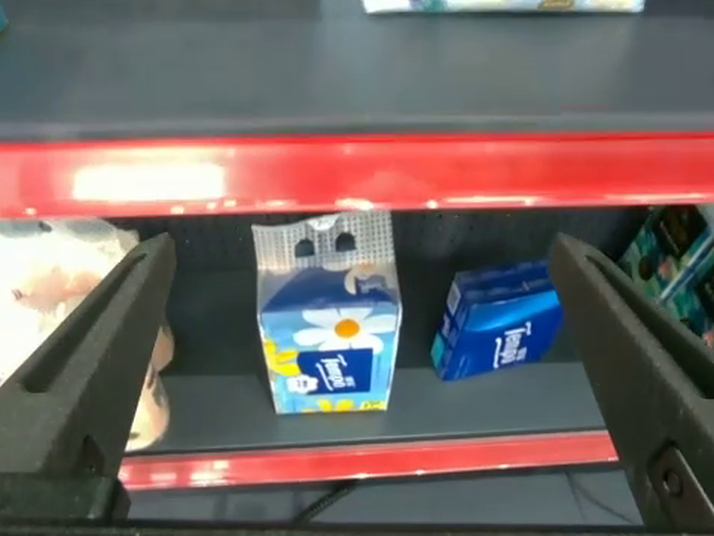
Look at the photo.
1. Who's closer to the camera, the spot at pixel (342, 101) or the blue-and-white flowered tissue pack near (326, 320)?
spot at pixel (342, 101)
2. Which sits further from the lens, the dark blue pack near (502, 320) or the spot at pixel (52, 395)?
dark blue pack near (502, 320)
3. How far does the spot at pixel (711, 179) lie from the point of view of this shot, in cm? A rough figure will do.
28
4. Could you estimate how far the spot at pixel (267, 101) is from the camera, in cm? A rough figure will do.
27
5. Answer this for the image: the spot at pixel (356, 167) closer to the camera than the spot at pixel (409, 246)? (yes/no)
Yes
